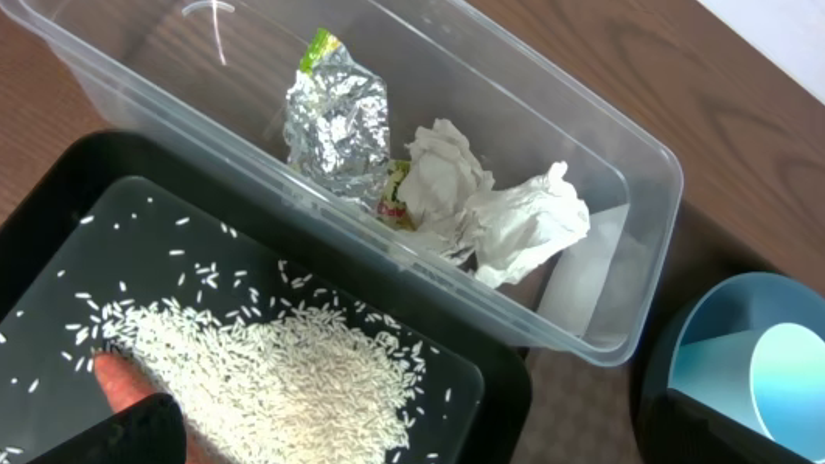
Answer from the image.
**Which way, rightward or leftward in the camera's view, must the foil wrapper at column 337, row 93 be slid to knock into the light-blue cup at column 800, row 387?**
rightward

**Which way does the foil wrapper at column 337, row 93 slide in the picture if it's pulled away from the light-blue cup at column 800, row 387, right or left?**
left

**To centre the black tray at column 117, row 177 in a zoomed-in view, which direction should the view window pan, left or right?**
left

